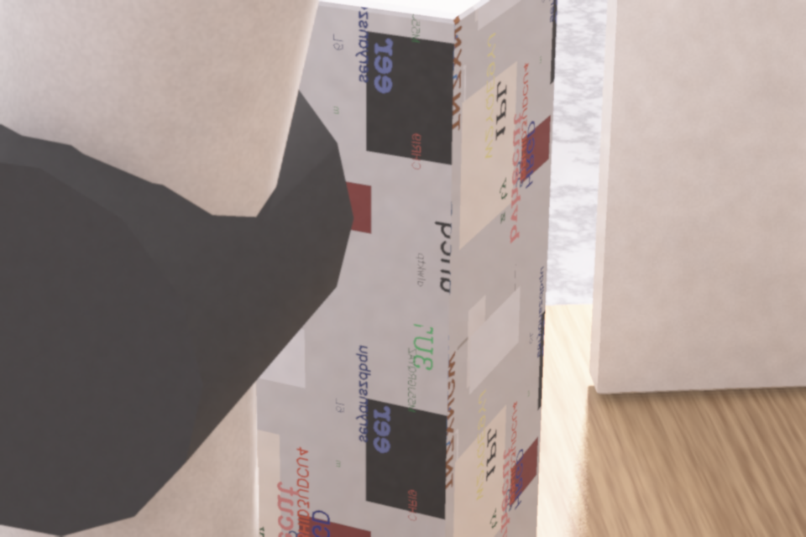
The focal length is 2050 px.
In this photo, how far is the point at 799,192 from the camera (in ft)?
1.968

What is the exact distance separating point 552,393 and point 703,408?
0.046 m

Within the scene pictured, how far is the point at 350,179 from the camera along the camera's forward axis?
44.2 centimetres

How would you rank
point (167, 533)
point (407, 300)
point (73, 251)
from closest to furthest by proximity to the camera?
point (73, 251) → point (167, 533) → point (407, 300)

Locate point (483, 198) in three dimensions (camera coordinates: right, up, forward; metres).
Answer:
(0.018, 0.015, 0.452)

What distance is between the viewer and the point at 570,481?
1.893 feet

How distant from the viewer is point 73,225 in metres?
0.290

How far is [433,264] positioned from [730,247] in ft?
0.612

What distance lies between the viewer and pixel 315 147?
34.0 centimetres

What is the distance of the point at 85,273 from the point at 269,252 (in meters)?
0.036

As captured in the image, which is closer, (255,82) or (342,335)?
(255,82)

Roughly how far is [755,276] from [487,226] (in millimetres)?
175

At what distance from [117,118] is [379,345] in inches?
6.70

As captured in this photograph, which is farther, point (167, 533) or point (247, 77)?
point (167, 533)

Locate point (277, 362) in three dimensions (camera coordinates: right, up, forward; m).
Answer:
(-0.029, -0.021, 0.469)

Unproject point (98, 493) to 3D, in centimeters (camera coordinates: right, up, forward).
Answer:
(-4.6, -3.4, 30.7)

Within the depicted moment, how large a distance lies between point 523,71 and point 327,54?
0.051m

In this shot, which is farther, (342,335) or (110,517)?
(342,335)

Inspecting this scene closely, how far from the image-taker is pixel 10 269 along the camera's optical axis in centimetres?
29.6

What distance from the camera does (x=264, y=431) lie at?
47.8 centimetres

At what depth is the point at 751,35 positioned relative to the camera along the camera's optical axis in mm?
579

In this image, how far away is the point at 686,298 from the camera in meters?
0.610

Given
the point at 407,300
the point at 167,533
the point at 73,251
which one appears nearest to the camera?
the point at 73,251
